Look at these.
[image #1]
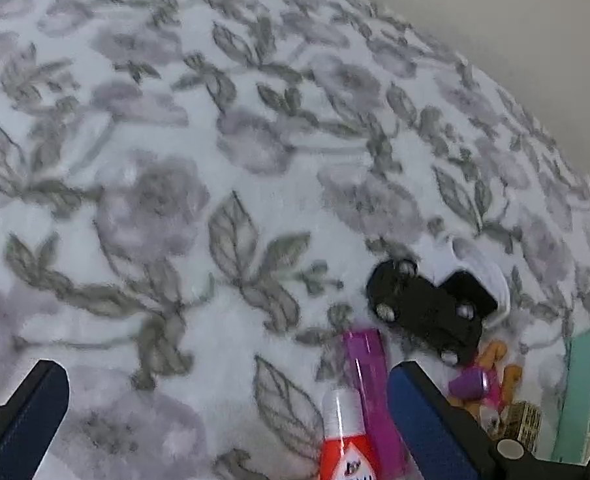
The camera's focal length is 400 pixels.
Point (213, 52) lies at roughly 0.284 metres from the camera.
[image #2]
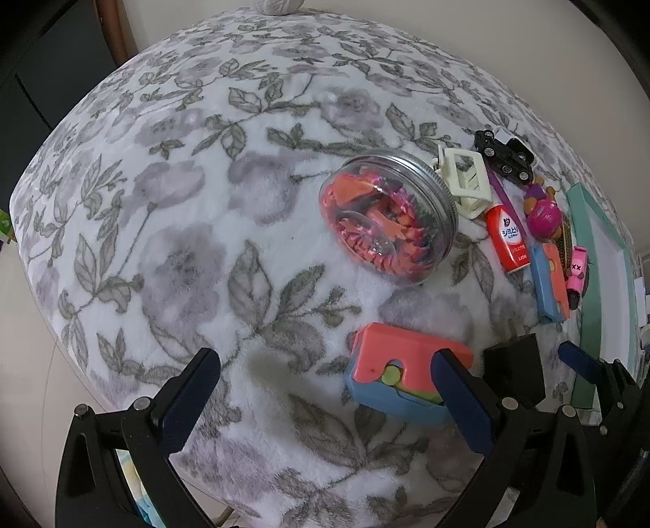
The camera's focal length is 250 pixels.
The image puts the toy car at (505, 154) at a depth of 0.173 metres.
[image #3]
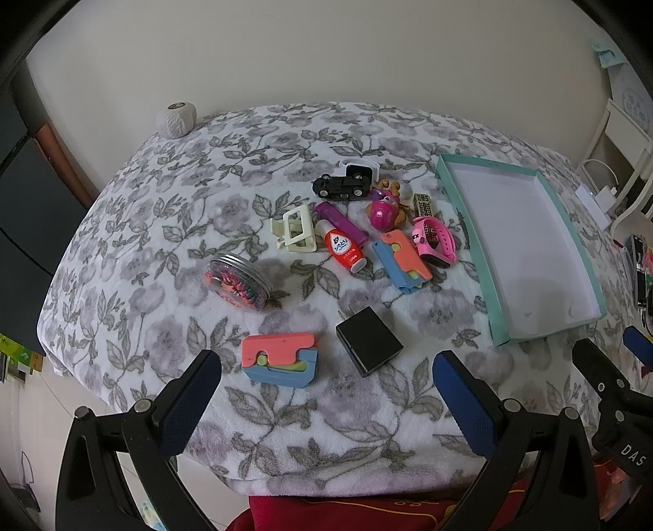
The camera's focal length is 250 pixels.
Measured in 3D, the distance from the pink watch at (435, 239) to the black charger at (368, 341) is 0.149 metres.
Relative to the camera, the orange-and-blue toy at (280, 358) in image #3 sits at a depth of 0.217 metres.
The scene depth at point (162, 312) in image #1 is 0.183 metres.
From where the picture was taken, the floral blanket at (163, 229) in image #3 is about 0.335 metres away.
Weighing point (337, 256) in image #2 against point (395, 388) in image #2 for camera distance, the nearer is point (395, 388) in image #2.
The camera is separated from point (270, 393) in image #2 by 0.125 metres.
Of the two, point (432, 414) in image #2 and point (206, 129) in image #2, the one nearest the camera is point (432, 414) in image #2.
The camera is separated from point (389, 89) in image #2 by 0.207 metres.
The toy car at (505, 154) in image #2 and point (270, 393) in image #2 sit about 0.281 metres from each other.
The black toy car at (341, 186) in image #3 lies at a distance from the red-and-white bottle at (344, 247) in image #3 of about 0.096 metres.
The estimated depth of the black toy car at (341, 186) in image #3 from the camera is 0.309 metres.
